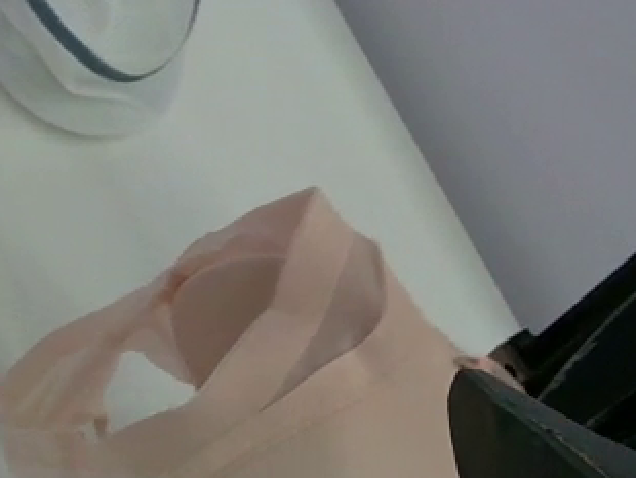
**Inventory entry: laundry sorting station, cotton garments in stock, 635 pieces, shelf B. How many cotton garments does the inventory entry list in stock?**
The entry lists 635 pieces in stock.

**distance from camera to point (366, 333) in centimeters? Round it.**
Roughly 22 centimetres

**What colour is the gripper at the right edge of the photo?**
Black

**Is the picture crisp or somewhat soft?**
Somewhat soft and blurry

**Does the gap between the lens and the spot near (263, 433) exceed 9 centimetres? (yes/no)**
Yes

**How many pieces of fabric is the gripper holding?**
The gripper is holding one piece of fabric.

